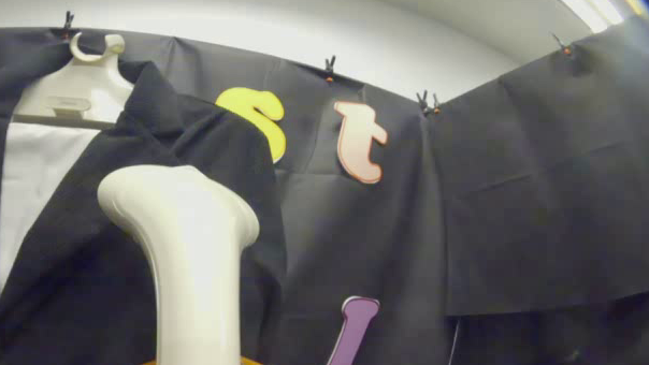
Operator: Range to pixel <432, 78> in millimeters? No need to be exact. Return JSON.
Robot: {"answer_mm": 1661}
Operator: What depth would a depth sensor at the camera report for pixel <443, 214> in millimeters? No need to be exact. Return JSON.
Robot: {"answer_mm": 1058}
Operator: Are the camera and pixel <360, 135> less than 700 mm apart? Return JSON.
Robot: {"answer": false}
